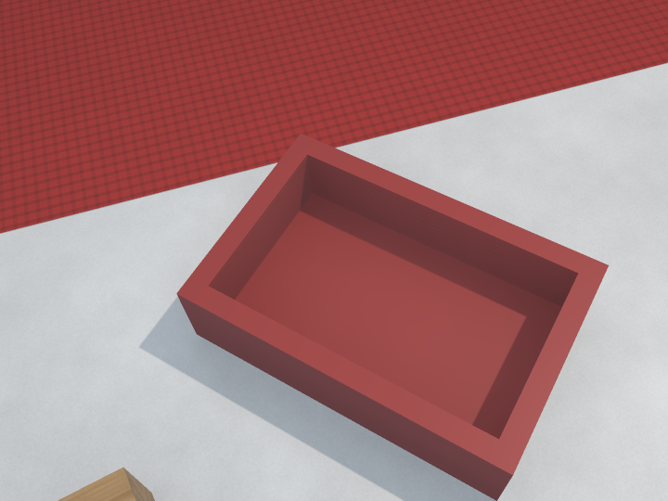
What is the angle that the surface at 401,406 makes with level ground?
About 0°.
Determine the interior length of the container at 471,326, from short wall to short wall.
About 11 cm.
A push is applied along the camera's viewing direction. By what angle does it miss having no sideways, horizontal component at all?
About 31°.
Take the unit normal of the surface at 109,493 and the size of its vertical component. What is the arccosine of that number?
About 0°.
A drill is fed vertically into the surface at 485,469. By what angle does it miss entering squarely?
About 90°.
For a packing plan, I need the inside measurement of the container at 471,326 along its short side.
About 7 cm.
